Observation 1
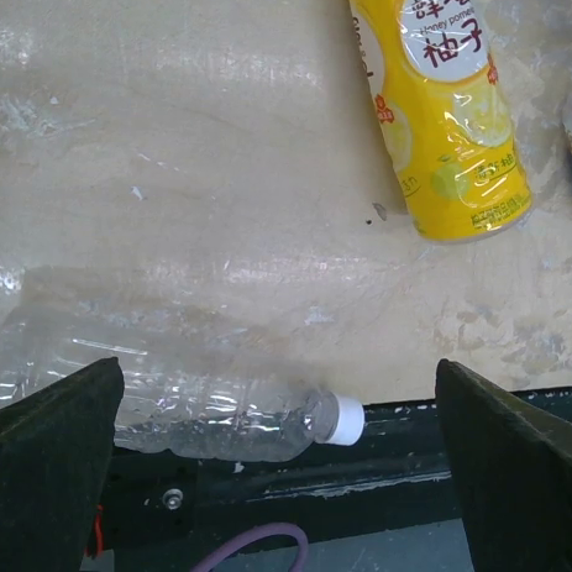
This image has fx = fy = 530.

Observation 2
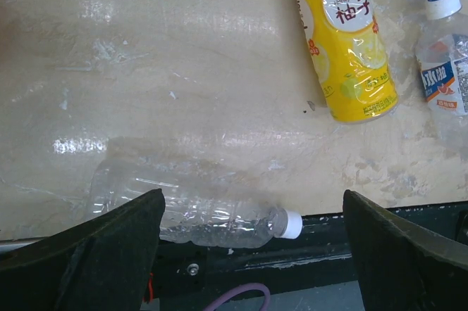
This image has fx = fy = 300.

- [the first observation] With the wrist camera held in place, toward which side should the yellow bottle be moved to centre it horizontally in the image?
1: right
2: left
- 2
